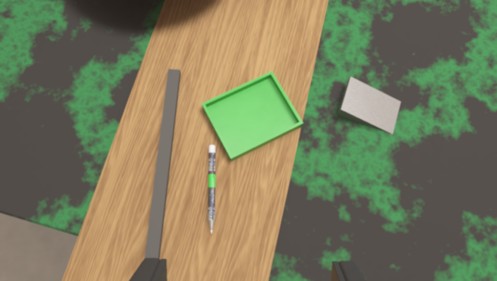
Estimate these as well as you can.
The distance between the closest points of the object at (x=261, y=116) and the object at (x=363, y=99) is 1.7 inches.
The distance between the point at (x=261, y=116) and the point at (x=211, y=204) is 4.6 inches.
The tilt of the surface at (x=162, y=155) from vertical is 90 deg.
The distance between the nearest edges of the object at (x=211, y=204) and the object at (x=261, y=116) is 0.3 inches.
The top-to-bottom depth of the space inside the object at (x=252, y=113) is 0.3 inches.
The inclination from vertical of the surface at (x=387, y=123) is 73 deg.
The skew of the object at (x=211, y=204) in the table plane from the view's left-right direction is 89 deg.
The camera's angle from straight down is 19 deg.
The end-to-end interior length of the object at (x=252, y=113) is 3.3 inches.
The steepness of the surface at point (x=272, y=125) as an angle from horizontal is 0 deg.
